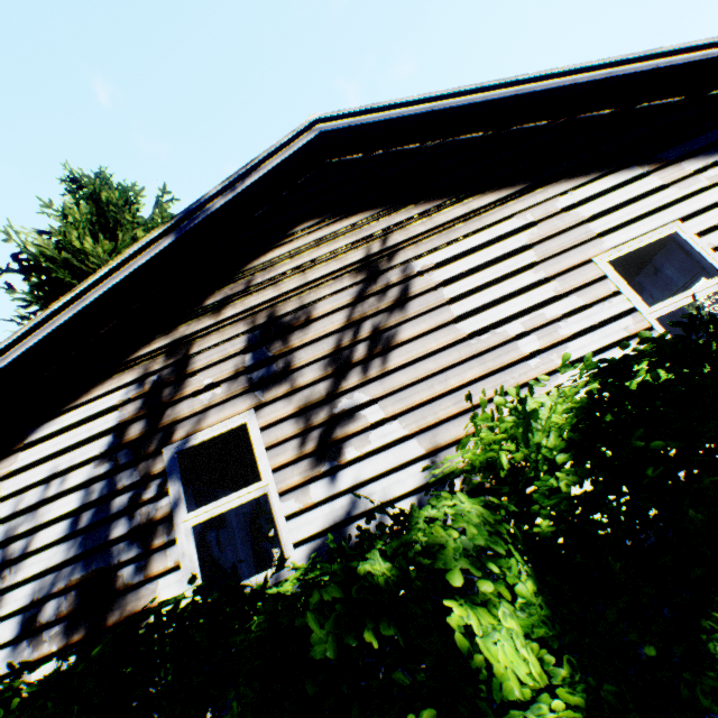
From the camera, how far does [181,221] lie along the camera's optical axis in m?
4.31

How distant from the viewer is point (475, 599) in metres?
1.21

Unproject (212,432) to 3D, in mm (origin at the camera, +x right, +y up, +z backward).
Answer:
(-1541, -774, -3779)

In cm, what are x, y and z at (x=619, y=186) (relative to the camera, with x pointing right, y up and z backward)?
(305, 201, -420)

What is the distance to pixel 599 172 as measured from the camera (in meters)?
4.33

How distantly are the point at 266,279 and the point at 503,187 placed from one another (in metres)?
3.16

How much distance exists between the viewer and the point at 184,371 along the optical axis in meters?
4.14

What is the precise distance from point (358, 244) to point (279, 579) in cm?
368

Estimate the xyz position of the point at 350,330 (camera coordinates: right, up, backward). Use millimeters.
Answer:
(-94, 319, -4008)

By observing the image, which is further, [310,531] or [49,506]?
[49,506]

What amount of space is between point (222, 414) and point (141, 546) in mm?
1415

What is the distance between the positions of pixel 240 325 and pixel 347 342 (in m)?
1.33

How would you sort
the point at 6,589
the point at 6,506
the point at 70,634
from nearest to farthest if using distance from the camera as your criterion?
the point at 70,634, the point at 6,589, the point at 6,506

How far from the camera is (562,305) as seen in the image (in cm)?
373

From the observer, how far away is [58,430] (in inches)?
161

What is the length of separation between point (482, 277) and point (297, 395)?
2.42 metres

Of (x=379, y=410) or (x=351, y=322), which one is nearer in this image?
(x=379, y=410)

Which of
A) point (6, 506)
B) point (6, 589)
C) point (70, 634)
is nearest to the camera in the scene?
point (70, 634)

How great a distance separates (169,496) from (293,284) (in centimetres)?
265

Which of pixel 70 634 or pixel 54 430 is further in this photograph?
pixel 54 430

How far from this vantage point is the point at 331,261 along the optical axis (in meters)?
4.43

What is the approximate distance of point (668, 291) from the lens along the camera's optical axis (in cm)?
649

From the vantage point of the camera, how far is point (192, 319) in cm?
441
